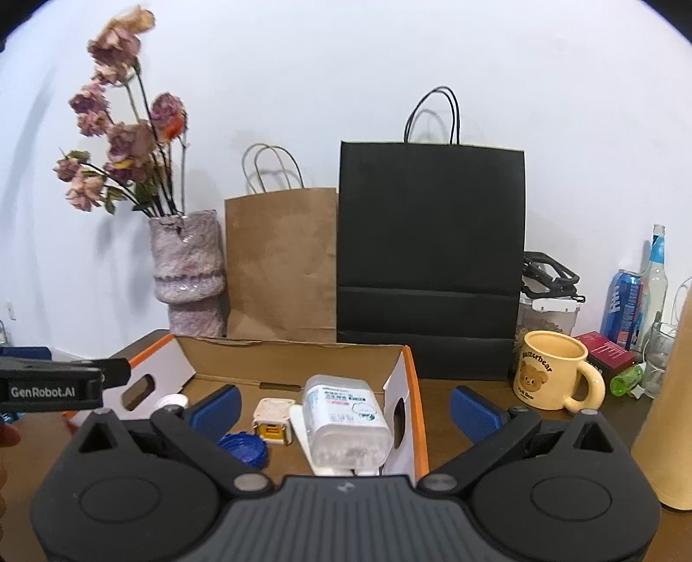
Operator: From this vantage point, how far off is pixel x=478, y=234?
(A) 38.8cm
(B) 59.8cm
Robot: A
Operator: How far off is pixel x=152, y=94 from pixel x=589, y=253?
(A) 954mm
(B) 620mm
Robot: A
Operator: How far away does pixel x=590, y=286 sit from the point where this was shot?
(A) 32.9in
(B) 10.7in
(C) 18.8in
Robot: C
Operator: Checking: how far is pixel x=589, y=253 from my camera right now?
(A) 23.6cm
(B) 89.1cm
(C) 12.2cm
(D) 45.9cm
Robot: D
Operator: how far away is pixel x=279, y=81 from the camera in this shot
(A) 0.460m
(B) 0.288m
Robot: A
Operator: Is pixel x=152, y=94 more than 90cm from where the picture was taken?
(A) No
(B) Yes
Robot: A
